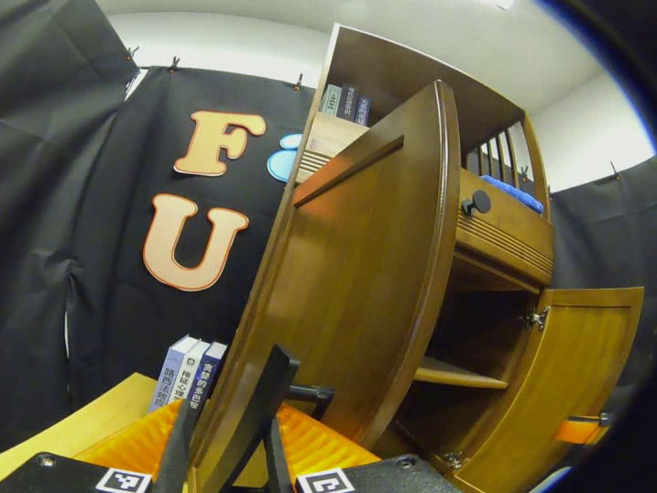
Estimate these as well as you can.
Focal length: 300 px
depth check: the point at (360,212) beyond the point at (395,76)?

no

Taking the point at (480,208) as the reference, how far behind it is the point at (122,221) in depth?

0.377 meters

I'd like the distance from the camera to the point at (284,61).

0.995 meters

